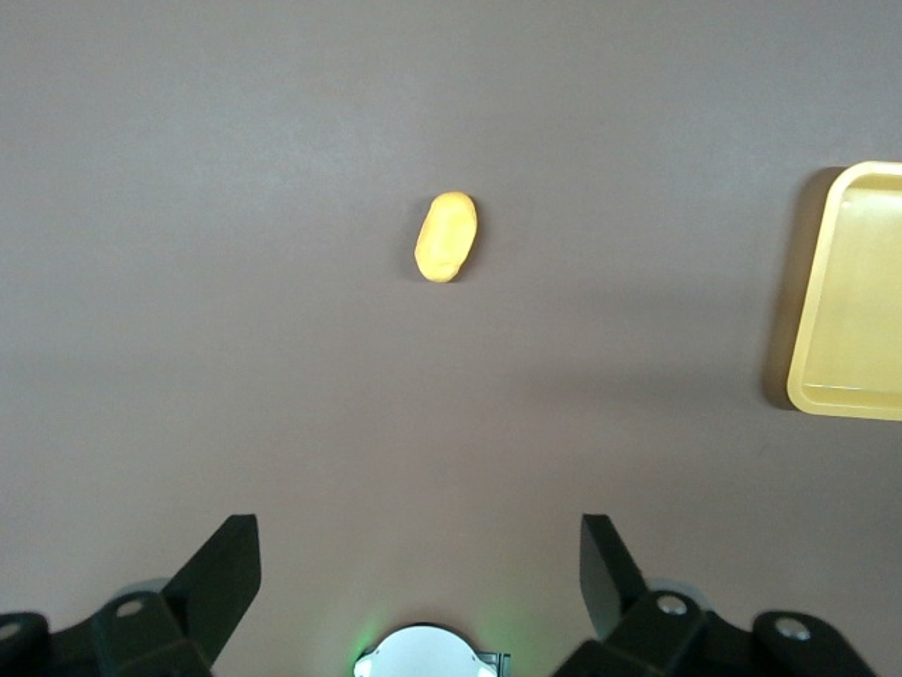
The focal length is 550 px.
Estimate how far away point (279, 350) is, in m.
0.629
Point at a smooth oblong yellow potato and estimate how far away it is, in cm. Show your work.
Pixel: (446, 239)
Endpoints: (430, 280), (463, 193)
Apparent span = √((463 - 430)² + (280 - 193)²) = 93 px
Real span ≈ 9.3 cm
Distance = focal length · real span / apparent span = 550 · 9.3 / 93 = 55.0 cm
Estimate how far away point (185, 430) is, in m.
0.658
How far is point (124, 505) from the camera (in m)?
0.686
